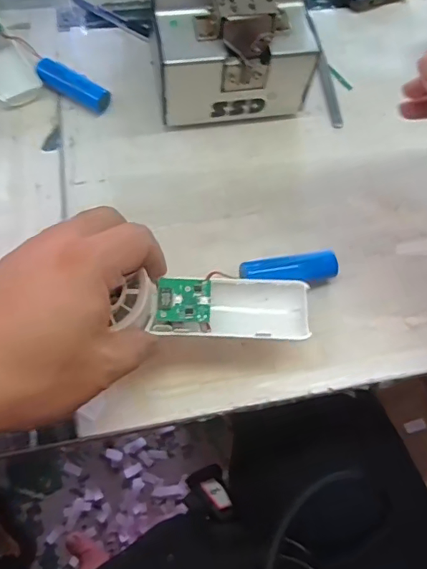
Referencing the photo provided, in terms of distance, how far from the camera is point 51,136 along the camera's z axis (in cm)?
40.3

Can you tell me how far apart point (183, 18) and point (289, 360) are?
0.273m

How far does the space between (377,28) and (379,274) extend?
0.288 m

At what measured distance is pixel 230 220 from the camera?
0.382m

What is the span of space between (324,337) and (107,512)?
77.3cm

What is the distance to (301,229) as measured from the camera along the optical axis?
38.6cm

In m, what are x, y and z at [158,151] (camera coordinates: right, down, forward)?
(-0.048, -0.116, 0.404)

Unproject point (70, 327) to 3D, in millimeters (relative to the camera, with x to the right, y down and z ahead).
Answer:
(-68, 20, 230)

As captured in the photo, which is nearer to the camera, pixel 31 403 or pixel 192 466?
pixel 31 403

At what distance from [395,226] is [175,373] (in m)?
0.212

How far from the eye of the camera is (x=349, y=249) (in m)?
0.384

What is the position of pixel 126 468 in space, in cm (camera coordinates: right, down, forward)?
(-17.1, 35.5, 98.6)

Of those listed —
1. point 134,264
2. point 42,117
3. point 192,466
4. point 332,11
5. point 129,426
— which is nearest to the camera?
point 134,264

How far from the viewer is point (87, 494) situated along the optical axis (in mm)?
964

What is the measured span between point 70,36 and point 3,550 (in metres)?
0.865

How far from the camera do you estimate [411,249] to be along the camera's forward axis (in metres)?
0.383

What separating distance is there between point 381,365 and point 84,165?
0.282m

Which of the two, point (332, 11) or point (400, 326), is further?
point (332, 11)

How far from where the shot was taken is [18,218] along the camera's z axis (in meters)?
0.375

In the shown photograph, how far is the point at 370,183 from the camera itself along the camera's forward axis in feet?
1.316

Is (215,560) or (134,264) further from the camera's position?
(215,560)

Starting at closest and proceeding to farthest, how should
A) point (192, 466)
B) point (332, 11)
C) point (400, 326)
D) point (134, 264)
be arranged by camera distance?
point (134, 264) → point (400, 326) → point (332, 11) → point (192, 466)

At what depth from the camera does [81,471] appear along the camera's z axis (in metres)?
0.972
